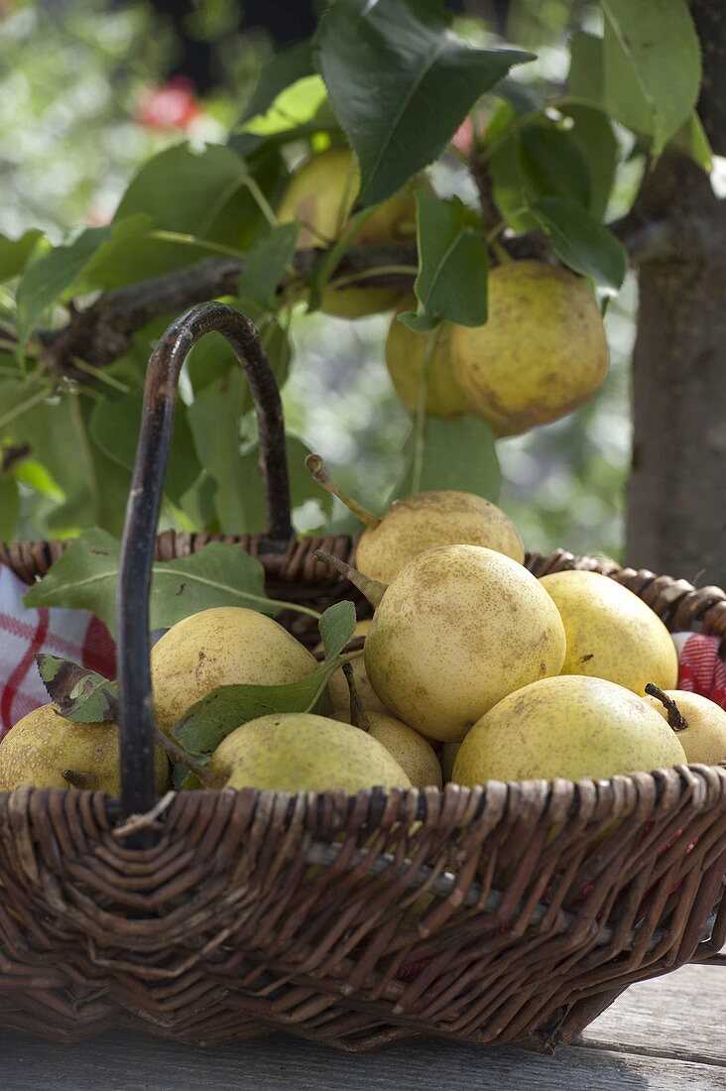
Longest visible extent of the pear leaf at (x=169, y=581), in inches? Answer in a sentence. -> A ruler laid along the pear leaf at (x=169, y=581) would read about 3.8 in.
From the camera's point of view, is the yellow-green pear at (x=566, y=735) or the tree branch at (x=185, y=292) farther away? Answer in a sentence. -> Given the tree branch at (x=185, y=292) and the yellow-green pear at (x=566, y=735), the farther one from the lens is the tree branch.
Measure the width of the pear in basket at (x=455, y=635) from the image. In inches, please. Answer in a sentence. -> From the image, the width of the pear in basket at (x=455, y=635) is estimated at 2.8 in.
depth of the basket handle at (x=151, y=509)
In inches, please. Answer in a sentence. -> The scene depth at the basket handle at (x=151, y=509) is 21.2 in.
